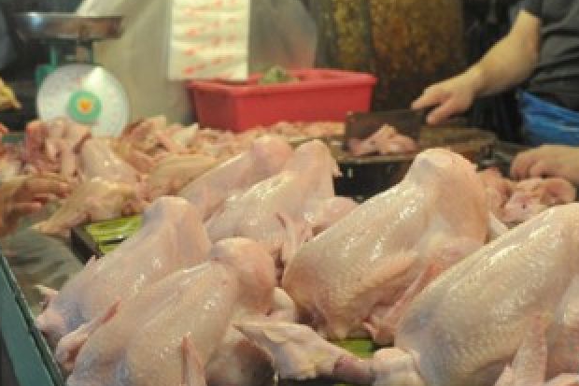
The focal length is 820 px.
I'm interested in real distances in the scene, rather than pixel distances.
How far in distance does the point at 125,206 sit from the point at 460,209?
1.43m

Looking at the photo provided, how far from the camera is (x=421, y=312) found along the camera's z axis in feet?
4.77

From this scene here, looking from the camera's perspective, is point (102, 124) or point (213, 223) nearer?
point (213, 223)

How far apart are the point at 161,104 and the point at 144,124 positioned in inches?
31.7

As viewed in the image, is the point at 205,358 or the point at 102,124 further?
the point at 102,124

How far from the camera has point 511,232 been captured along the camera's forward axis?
5.05 feet

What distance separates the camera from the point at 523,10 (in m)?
4.12

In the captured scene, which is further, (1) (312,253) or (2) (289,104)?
(2) (289,104)

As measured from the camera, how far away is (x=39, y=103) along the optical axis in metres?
4.28

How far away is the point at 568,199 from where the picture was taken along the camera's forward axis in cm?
286

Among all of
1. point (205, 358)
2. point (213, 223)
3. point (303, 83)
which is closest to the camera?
point (205, 358)

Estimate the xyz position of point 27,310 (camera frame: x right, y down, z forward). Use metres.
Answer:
(-0.66, 0.30, 2.07)

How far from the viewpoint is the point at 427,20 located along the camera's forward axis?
4.92m

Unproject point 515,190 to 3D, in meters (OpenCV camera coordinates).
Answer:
(0.75, -0.01, 2.82)

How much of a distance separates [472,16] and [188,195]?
10.2 feet

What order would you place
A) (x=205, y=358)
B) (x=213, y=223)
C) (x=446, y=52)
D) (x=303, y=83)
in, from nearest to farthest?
(x=205, y=358) → (x=213, y=223) → (x=303, y=83) → (x=446, y=52)

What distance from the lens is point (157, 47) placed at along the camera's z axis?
4726 millimetres

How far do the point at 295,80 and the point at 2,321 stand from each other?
7.74ft

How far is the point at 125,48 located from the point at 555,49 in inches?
91.5

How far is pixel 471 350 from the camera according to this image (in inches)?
53.3

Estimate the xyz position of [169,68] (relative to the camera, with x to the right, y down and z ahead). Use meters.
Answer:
(-0.70, -0.72, 4.70)

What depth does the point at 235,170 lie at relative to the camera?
251 cm

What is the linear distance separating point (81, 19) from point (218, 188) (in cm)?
211
